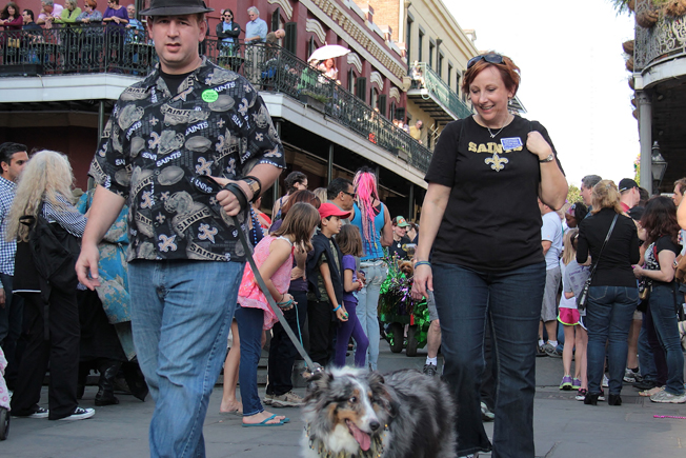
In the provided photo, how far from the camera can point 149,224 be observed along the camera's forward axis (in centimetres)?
344

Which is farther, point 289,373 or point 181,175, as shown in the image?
point 289,373

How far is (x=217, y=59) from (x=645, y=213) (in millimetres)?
12758

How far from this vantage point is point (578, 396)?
829cm

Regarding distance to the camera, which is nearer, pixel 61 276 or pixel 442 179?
pixel 442 179

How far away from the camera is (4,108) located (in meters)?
20.1

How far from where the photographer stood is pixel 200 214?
3.43 meters

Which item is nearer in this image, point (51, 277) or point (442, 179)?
point (442, 179)

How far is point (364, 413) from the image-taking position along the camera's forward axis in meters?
3.23

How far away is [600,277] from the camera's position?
7.75 m

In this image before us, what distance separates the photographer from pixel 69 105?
19652mm

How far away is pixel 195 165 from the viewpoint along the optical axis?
11.3 ft

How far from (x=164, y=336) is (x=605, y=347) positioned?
5.64m

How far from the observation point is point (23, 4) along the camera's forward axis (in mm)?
20395

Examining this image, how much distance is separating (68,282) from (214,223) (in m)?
3.34

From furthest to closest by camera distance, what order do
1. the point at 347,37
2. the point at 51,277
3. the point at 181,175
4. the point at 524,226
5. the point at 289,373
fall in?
the point at 347,37 > the point at 289,373 > the point at 51,277 > the point at 524,226 > the point at 181,175

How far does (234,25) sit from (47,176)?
13.4 metres

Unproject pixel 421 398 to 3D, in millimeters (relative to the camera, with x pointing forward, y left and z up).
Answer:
(3715, -369, -798)

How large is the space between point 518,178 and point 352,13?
94.4ft

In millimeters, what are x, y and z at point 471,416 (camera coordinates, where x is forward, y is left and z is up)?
(4224, -690, -1003)

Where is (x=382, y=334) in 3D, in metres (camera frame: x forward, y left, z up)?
(12.86, -0.64, -1.71)

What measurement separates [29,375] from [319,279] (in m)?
2.76

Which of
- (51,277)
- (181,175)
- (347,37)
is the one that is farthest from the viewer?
(347,37)
